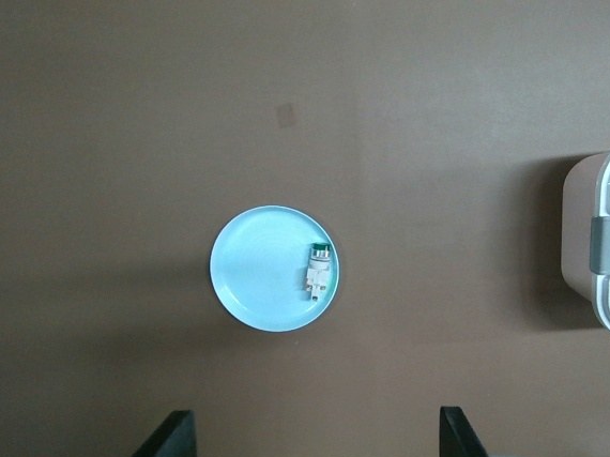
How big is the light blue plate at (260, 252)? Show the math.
True size ~ 18.6 cm
Opposite edges: (210, 268), (338, 268)
Size in pixels = 338 - 210 = 128 px
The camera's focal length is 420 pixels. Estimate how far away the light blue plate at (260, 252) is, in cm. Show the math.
Distance from the camera = focal length * true size / size in pixels = 420 * 18.6 / 128 = 61.0 cm
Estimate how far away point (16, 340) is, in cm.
63.5
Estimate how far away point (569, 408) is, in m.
0.654
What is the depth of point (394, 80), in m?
0.559
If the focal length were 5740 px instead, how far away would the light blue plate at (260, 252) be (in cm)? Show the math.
Distance from the camera = focal length * true size / size in pixels = 5740 * 18.6 / 128 = 834.1 cm
